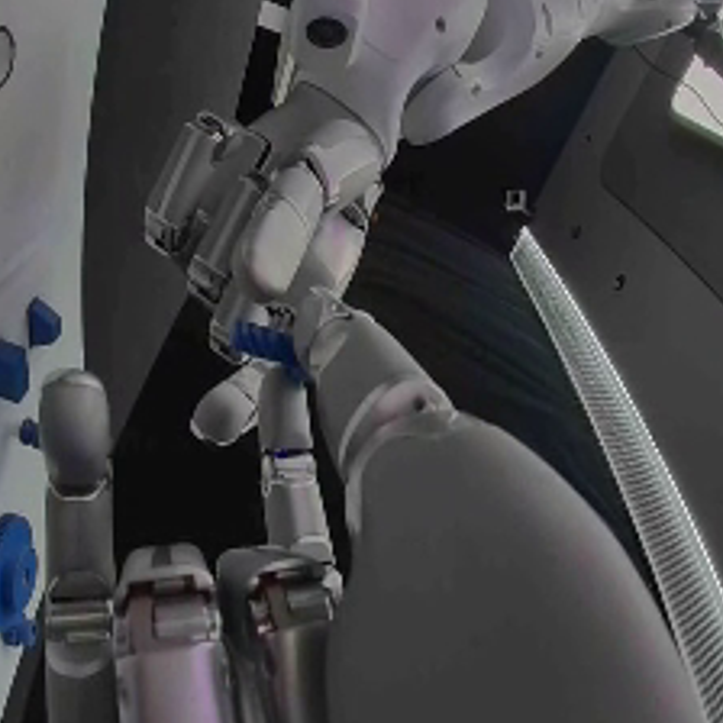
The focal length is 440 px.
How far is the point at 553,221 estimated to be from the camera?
8.201 feet

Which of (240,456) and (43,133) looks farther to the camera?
(240,456)

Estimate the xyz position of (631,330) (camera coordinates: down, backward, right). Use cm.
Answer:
(-16.4, -172.5, 118.3)

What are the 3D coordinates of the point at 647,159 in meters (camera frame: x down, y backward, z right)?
(-0.868, -1.830, 1.357)

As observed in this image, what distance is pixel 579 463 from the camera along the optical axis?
151.2cm

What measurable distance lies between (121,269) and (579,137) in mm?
2775

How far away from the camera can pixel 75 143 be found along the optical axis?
0.222 m

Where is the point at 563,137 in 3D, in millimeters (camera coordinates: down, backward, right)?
(-1184, -2501, 1227)

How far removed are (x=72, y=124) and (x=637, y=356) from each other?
195.9cm

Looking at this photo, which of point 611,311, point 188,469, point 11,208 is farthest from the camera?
point 611,311

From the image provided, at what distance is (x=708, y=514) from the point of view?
1.128 m

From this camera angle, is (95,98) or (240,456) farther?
(240,456)

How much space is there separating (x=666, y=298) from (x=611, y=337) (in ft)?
1.074

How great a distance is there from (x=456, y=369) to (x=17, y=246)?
4.891ft

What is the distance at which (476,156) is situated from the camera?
258.8 centimetres

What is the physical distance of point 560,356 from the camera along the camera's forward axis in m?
2.090

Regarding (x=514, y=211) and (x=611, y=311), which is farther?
(x=514, y=211)

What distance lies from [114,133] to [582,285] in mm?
2289

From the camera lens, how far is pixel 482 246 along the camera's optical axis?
2692 millimetres

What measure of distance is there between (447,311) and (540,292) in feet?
2.878

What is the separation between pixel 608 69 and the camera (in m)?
2.258

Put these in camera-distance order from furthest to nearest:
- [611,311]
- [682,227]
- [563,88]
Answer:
[563,88], [611,311], [682,227]

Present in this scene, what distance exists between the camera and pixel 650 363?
5.137 ft
